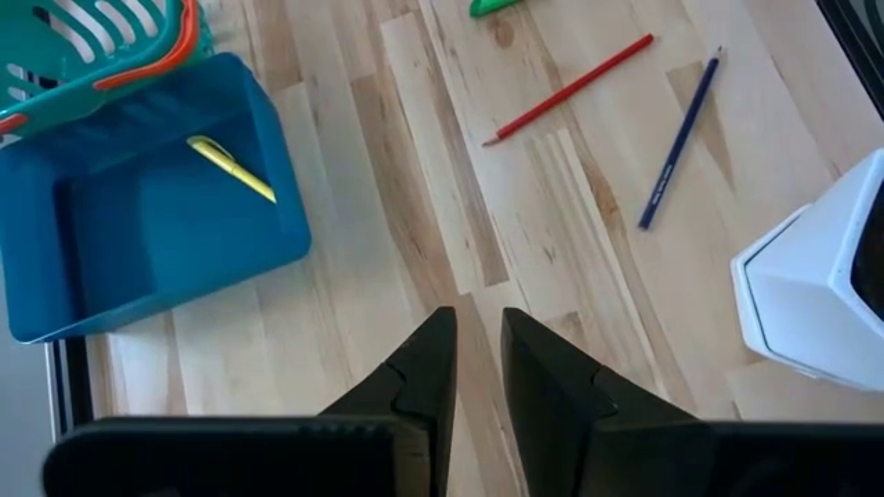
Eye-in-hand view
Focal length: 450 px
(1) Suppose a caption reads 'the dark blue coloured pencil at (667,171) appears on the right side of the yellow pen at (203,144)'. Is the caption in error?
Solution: no
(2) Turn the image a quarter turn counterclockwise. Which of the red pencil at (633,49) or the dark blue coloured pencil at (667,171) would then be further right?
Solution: the dark blue coloured pencil
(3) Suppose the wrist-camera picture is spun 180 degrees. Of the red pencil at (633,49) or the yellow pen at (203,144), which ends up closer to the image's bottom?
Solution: the red pencil
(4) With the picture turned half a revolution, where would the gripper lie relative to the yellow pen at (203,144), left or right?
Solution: left
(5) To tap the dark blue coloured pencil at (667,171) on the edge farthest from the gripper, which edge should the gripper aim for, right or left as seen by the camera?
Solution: right
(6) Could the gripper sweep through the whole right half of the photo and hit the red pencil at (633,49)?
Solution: yes
